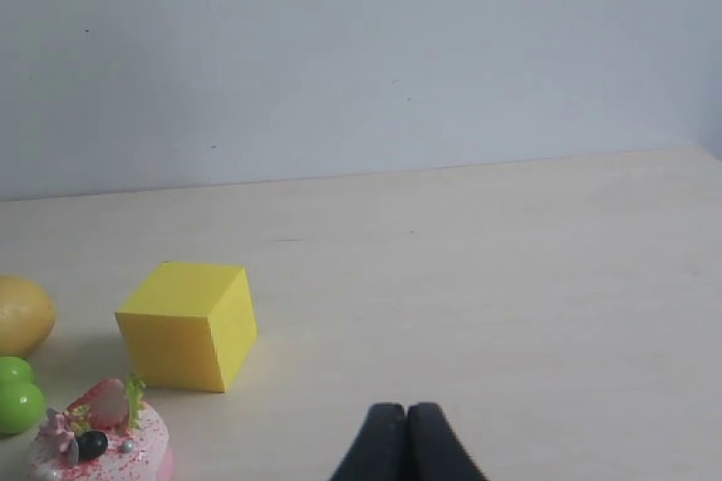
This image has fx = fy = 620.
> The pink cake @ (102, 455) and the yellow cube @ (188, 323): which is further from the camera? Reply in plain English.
Of the pink cake @ (102, 455) and the yellow cube @ (188, 323), the more distant from the viewpoint is the yellow cube.
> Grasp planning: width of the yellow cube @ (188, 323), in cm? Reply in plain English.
The yellow cube @ (188, 323) measures 8.9 centimeters across.
